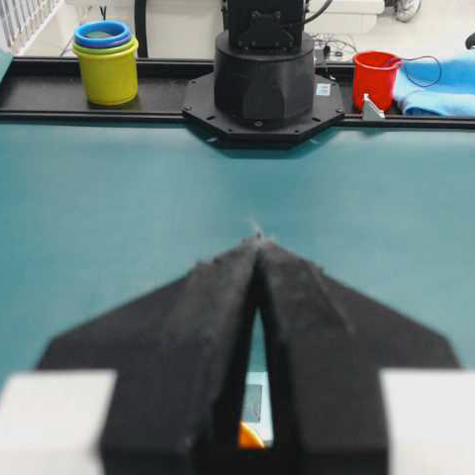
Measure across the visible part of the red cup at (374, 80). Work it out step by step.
True span ≈ 5.6 cm
Opposite edges: (353, 80), (394, 81)
Apparent span = sqrt((394 - 353)^2 + (81 - 80)^2) = 41 px
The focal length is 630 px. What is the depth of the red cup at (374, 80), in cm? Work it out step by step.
Distance = focal length * true span / apparent span = 630 * 5.6 / 41 = 86.0 cm
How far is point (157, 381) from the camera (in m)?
0.090
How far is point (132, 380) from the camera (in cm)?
9.0
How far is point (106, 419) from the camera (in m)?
0.089
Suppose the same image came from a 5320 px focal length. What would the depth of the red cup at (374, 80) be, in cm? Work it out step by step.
Distance = focal length * true span / apparent span = 5320 * 5.6 / 41 = 726.6 cm
